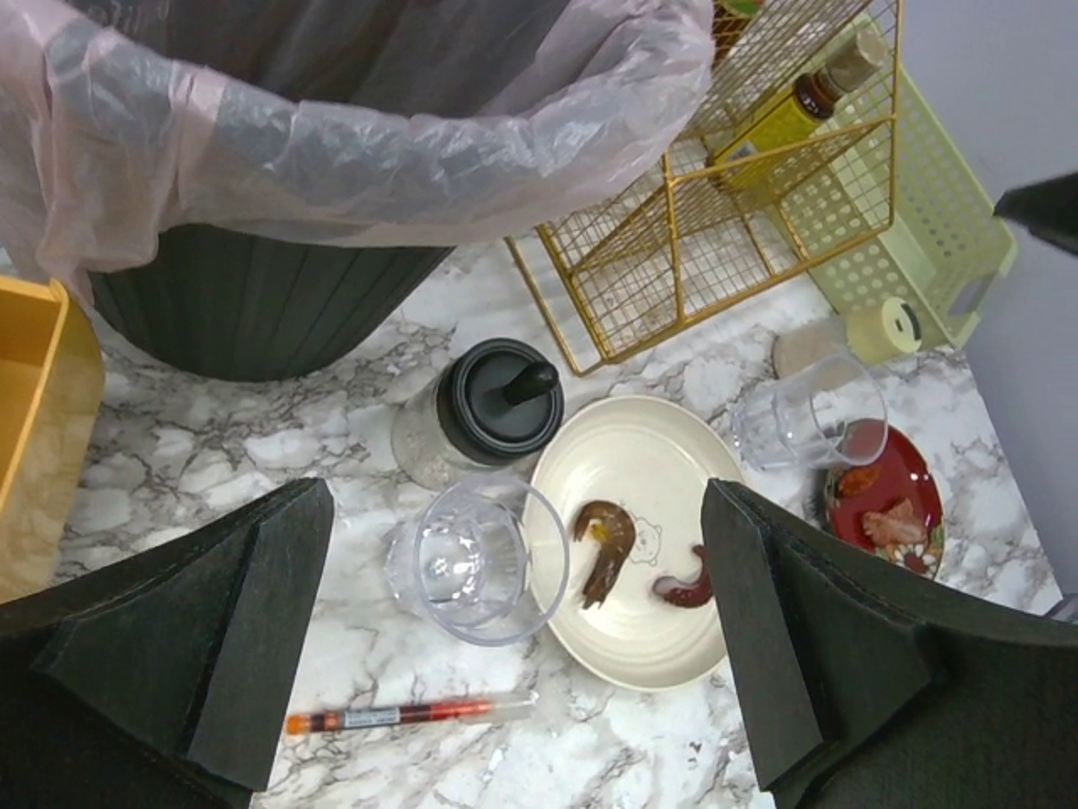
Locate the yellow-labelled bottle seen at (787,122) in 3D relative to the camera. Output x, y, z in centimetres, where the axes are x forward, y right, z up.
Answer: (47.7, 17.7, 21.1)
